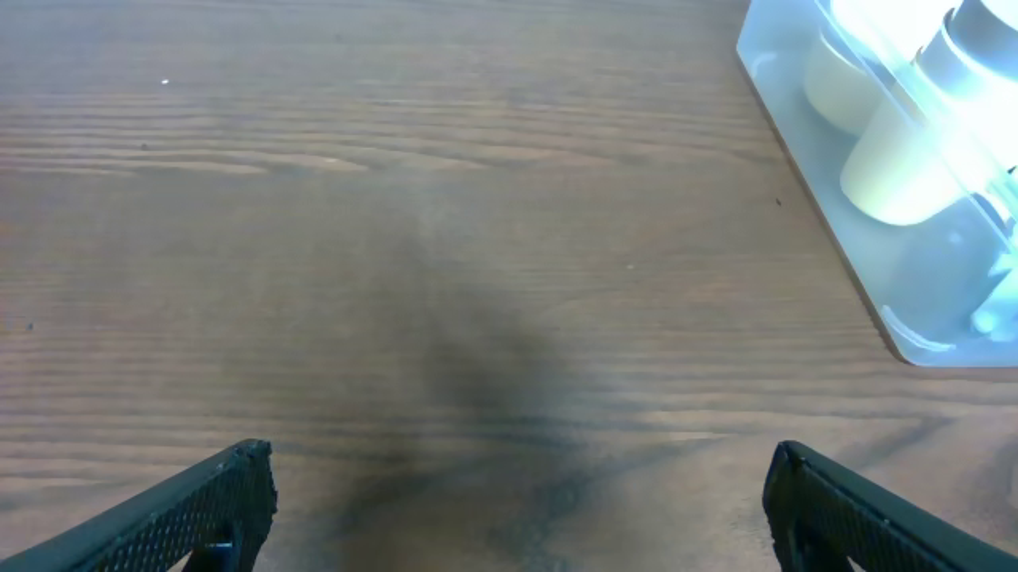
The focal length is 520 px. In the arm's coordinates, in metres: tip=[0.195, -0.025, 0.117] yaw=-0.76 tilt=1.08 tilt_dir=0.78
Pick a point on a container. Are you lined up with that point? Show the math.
Container: at (882, 89)
Where the gripper would land, going straight down: (487, 566)
Gap right in the picture ~ 0.188 m
Gap up in the picture ~ 0.202 m
Picture right, in the arm's axes = (cos(yaw), sin(yaw)) = (cos(-0.76), sin(-0.76)) = (0.725, -0.689)
Picture up, in the arm's axes = (-sin(yaw), cos(yaw)) = (0.689, 0.725)
Move = gap right * picture right + gap up * picture up = 0.188 * (0.725, -0.689) + 0.202 * (0.689, 0.725) = (0.275, 0.017) m
Goal = tip + move = (0.195, -0.025) + (0.275, 0.017) = (0.470, -0.008) m
Distance to move = sqrt(0.275**2 + 0.017**2) = 0.276 m
Lined up (within 0.02 m)? 0.276 >= 0.02, so no
